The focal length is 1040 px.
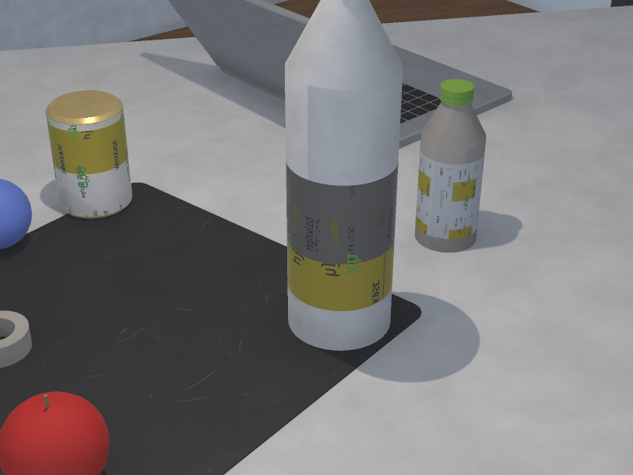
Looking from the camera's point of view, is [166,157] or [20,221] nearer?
[20,221]

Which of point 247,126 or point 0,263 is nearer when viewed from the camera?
point 0,263

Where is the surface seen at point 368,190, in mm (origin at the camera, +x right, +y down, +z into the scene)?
(39, -36, 783)

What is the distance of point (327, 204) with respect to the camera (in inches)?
30.94

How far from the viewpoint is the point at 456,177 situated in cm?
94.6

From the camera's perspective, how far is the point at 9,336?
0.84m

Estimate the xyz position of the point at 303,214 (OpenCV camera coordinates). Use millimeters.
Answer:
(-10, -18, 802)

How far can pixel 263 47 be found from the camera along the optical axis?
1173 mm

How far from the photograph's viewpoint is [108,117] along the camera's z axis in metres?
0.99

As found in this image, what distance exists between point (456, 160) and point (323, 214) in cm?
19.6

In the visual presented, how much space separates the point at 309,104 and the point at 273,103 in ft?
1.76

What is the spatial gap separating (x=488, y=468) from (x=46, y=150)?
2.161 ft

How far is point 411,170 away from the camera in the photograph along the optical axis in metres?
1.13

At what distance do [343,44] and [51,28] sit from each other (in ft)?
9.76

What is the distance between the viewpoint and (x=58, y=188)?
103.5cm

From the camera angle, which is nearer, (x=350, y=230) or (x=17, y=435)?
(x=17, y=435)

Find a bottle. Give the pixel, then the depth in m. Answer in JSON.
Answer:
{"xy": [450, 172], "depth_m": 0.943}

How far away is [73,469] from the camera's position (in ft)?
2.23
